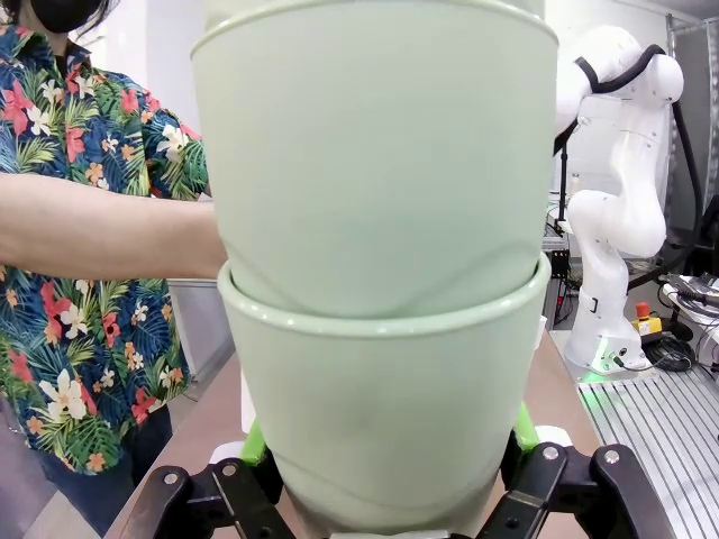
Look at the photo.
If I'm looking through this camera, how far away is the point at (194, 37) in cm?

187.2cm

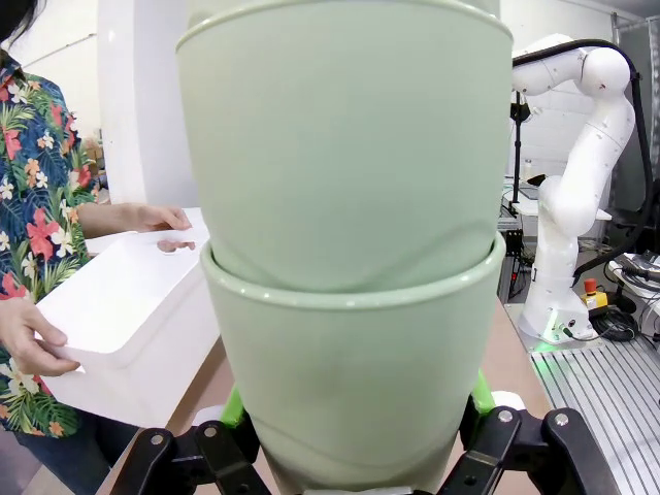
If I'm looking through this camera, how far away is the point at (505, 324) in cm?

69.4cm

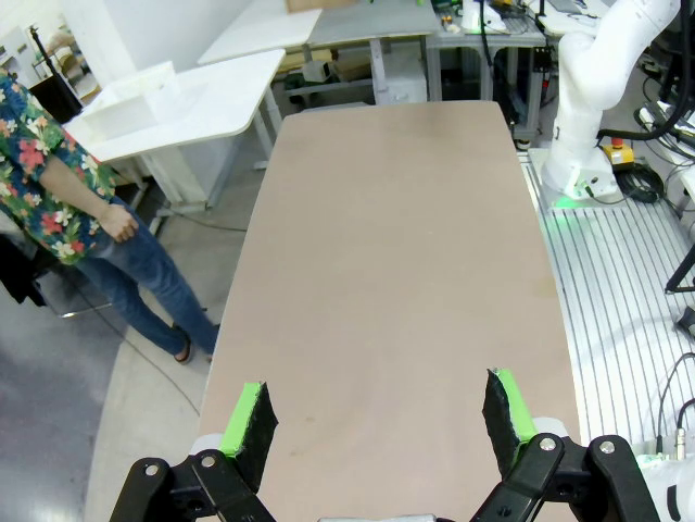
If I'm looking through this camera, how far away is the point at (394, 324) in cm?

64.3cm

